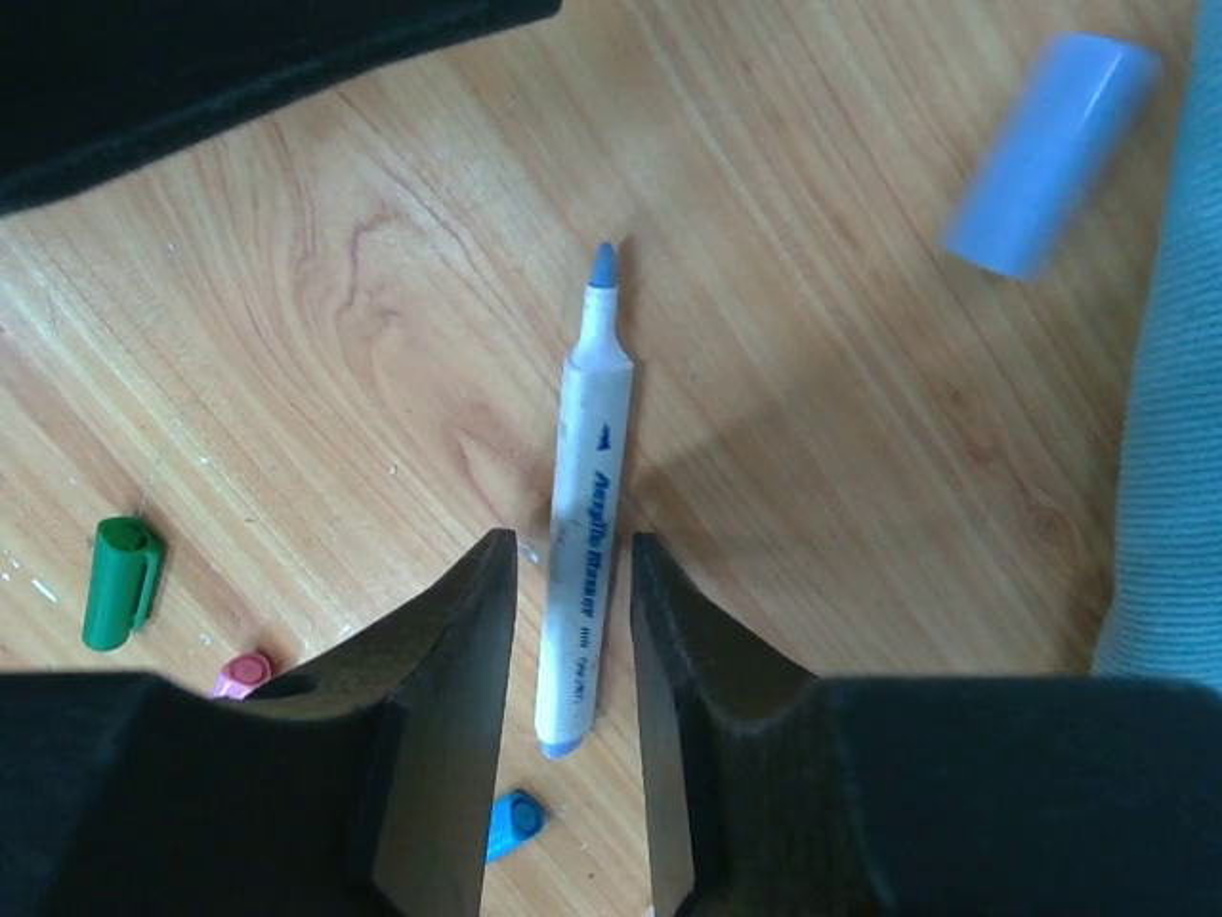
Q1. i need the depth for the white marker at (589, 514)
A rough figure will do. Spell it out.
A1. fourteen centimetres

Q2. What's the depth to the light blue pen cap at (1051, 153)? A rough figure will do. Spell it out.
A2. ten centimetres

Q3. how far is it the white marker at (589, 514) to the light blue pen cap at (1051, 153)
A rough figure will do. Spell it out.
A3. nine centimetres

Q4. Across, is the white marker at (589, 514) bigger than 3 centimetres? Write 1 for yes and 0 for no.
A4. 0

